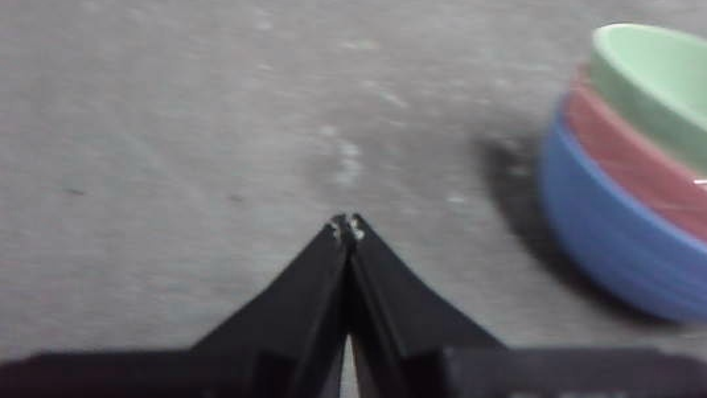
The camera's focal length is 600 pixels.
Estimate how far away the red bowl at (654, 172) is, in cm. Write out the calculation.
True size ≈ 2.3 cm
Opposite edges: (643, 202), (676, 159)
Size in pixels = sqrt((676 - 643)^2 + (202 - 159)^2) = 54 px
Depth = focal length * true size / size in pixels = 600 * 2.3 / 54 = 25.6 cm
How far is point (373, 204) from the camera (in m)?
0.33
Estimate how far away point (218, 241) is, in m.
0.28
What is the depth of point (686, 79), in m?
0.35
